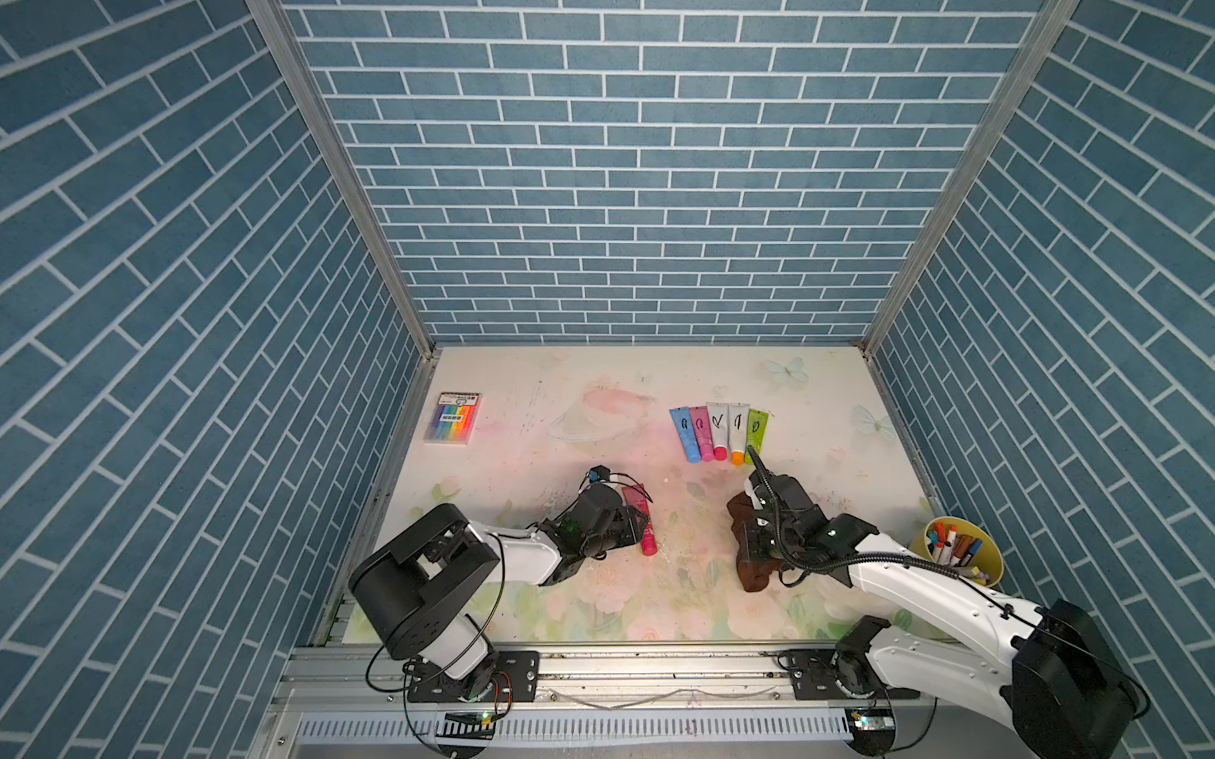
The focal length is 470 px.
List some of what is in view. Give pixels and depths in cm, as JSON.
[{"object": "brown wiping cloth", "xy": [754, 576], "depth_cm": 82.5}, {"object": "green toothpaste tube", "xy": [757, 420], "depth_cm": 107.4}, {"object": "white orange-capped toothpaste tube", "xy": [738, 413], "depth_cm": 107.2}, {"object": "rainbow highlighter pen pack", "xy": [452, 420], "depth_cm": 105.7}, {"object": "aluminium base rail", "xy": [339, 702], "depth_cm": 92.9}, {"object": "blue toothpaste tube", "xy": [683, 417], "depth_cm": 107.1}]
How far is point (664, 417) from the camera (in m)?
1.093
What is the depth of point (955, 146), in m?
0.887
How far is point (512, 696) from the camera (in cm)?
73.0
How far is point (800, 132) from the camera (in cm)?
86.0
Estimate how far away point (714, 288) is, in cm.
113.1
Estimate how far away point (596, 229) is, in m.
1.009
